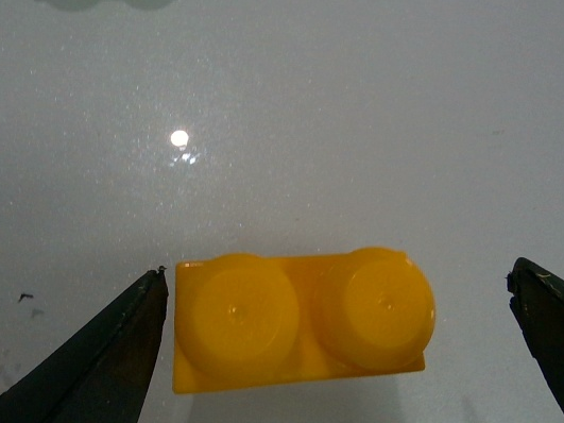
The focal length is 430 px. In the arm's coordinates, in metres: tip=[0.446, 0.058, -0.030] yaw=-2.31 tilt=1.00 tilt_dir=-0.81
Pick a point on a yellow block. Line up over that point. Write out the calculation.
Yellow block: at (304, 320)
Spot straight below the gripper: (325, 263)
Gap right in the image ~ -0.006 m
Gap up in the image ~ -0.013 m
Image right, in the arm's axes = (cos(yaw), sin(yaw)) = (cos(-2.31), sin(-2.31)) = (-0.674, -0.739)
Image up, in the arm's axes = (-sin(yaw), cos(yaw)) = (0.739, -0.674)
Move = gap right * image right + gap up * image up = -0.006 * (-0.674, -0.739) + (-0.013) * (0.739, -0.674) = (-0.006, 0.013) m
Target = tip + move = (0.446, 0.058) + (-0.006, 0.013) = (0.440, 0.071) m
Distance to move = sqrt((-0.006)**2 + 0.013**2) = 0.014 m
Lined up already (within 0.02 m)? 0.014 < 0.02, so yes
